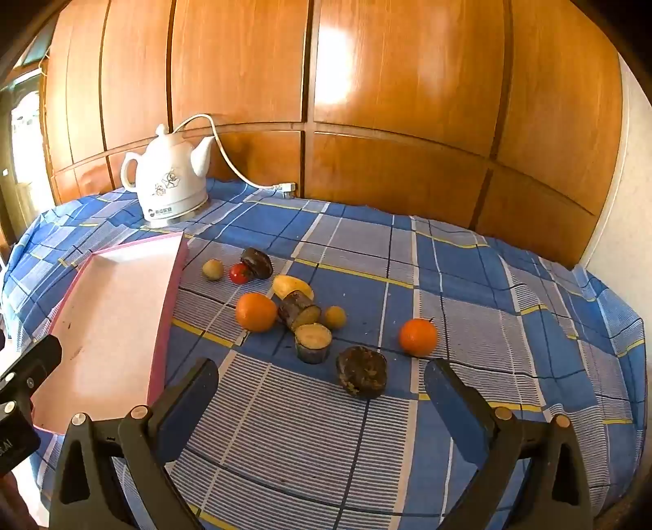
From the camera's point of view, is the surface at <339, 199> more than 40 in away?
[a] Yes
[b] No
b
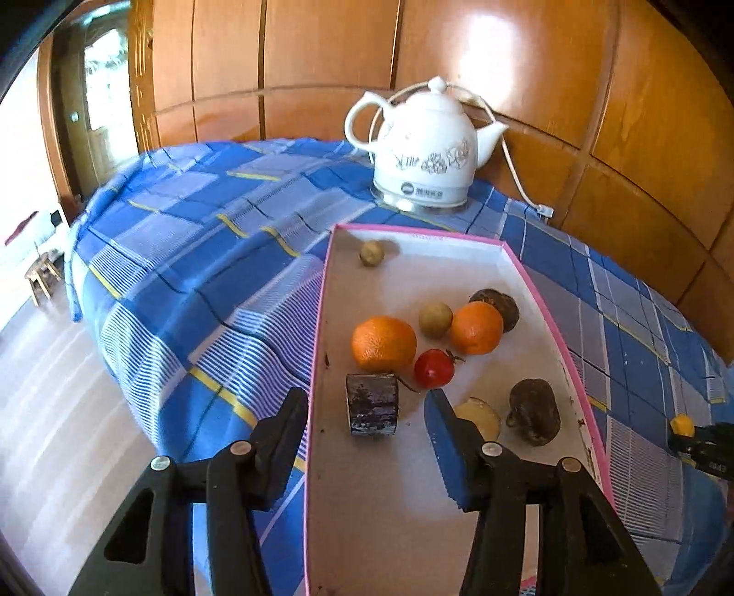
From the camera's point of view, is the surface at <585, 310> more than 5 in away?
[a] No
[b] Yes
b
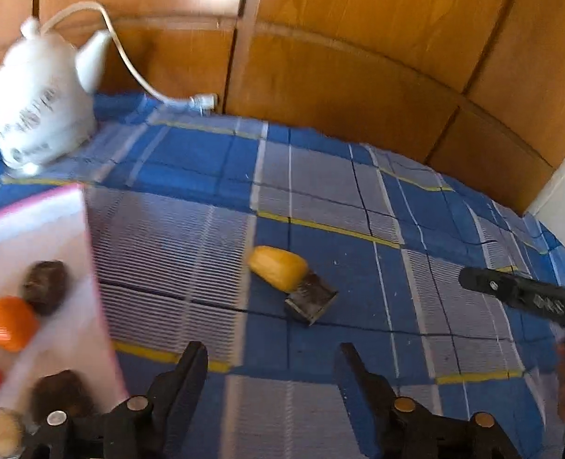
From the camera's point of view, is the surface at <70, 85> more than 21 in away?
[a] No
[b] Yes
a
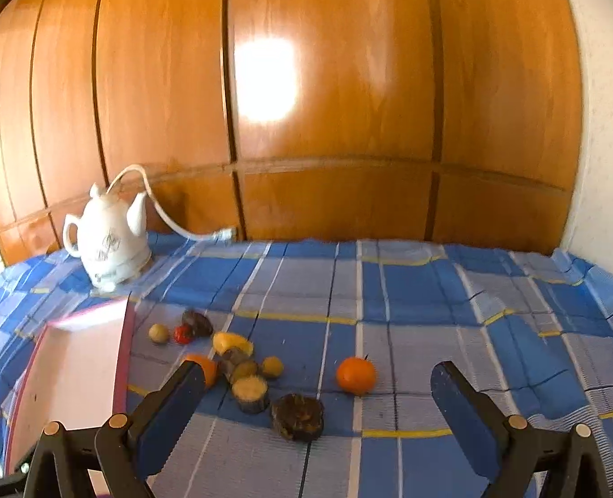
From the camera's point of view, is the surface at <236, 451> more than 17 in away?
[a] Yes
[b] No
b
